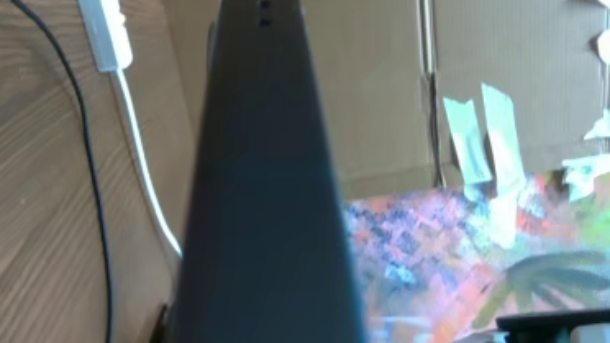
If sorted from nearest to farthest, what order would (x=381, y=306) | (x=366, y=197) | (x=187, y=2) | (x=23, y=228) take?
(x=23, y=228), (x=187, y=2), (x=366, y=197), (x=381, y=306)

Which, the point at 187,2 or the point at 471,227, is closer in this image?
the point at 187,2

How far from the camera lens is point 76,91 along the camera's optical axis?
1.518 ft

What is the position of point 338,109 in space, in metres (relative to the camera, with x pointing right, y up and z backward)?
(0.058, 0.112, -0.977)

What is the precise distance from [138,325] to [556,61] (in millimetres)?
829

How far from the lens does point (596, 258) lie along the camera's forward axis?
1.12 m

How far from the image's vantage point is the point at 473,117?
39.35 inches

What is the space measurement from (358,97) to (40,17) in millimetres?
631

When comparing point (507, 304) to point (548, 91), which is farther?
point (507, 304)

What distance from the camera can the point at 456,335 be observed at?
116.5 centimetres

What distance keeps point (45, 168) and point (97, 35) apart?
7.41 inches

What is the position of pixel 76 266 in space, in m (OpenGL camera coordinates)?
(-0.186, -0.077, -0.416)

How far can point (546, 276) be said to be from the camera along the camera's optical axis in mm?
1126

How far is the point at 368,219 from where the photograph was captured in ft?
3.47

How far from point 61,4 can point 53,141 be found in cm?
14.1

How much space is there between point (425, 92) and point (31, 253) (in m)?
0.77

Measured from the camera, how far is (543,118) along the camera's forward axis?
1.01 meters

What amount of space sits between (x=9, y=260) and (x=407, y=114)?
30.62 inches

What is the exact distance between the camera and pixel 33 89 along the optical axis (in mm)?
394

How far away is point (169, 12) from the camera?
89.9 cm

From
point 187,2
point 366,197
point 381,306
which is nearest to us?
point 187,2

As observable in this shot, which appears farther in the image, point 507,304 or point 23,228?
point 507,304

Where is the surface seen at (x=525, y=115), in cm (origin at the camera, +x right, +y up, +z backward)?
(39.6, 10.0, -100.5)
